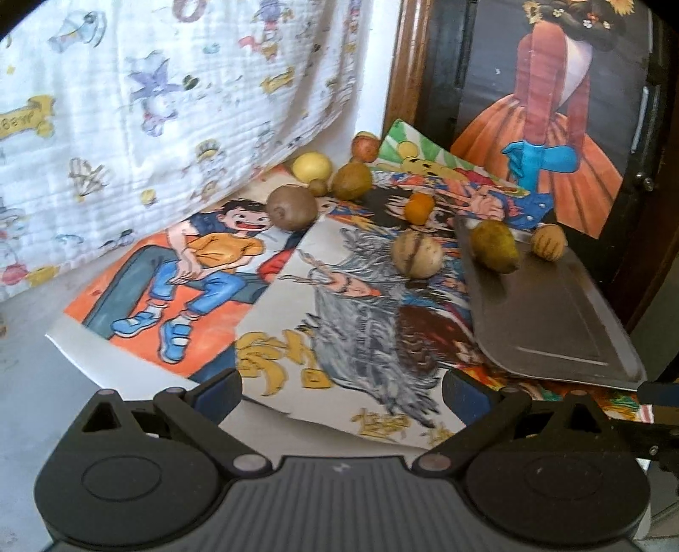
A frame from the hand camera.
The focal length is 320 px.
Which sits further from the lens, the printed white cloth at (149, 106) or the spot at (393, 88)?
The more distant is the spot at (393, 88).

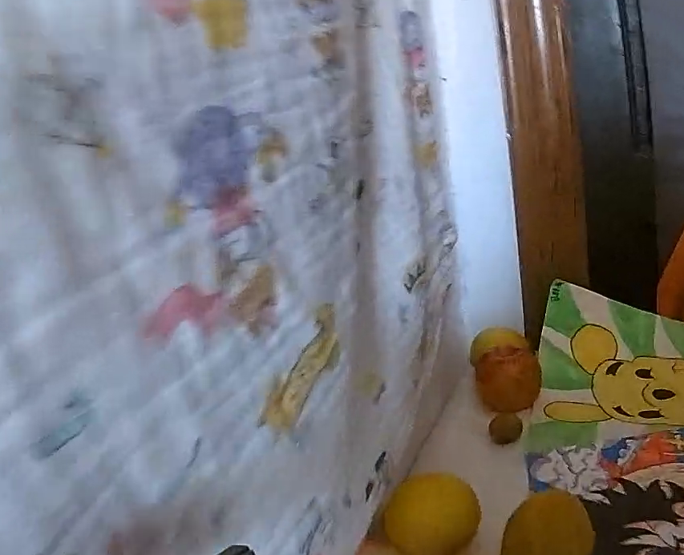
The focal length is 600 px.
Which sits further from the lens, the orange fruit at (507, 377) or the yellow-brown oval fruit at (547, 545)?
The more distant is the orange fruit.

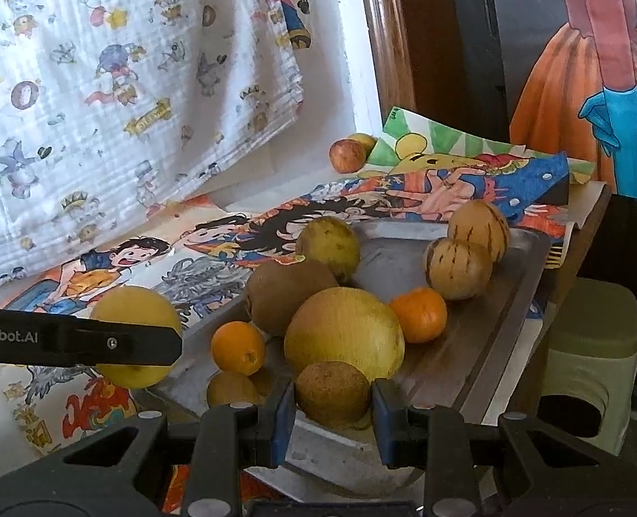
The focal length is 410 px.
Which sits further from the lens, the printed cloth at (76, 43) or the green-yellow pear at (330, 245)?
The more distant is the printed cloth.

